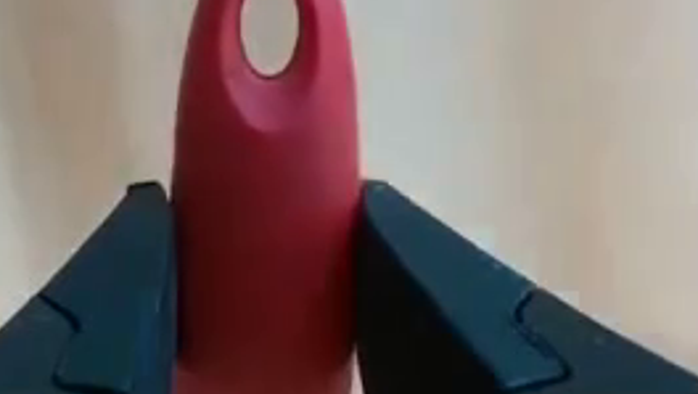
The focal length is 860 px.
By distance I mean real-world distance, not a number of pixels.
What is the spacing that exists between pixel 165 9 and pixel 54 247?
5.7cm

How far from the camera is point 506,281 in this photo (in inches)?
3.30

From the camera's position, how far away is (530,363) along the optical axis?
0.229 feet

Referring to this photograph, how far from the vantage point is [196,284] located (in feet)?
0.314

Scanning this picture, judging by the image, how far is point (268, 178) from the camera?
0.093 meters

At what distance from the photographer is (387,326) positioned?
0.091m

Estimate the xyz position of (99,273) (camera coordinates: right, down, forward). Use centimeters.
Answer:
(-2.3, 0.7, 7.8)

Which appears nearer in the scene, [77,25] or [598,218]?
[77,25]

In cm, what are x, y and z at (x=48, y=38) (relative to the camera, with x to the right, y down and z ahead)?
(-6.3, -3.3, 17.1)

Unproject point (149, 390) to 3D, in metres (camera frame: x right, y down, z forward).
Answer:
(-0.016, 0.015, 0.069)

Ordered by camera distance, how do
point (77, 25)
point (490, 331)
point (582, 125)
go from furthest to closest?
point (582, 125) > point (77, 25) > point (490, 331)

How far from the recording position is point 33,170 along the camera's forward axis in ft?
0.582

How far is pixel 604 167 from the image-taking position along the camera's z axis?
8.54 inches

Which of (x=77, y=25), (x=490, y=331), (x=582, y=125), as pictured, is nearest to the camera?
(x=490, y=331)

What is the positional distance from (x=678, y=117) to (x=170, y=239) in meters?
0.164

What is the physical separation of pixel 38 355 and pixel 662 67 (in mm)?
184

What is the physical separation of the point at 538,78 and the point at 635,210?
4.2cm

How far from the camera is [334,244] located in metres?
0.098

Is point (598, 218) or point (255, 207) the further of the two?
point (598, 218)

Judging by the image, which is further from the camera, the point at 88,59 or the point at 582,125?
the point at 582,125

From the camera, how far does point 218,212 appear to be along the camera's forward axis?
0.310 ft

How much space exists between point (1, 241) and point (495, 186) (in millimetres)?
113
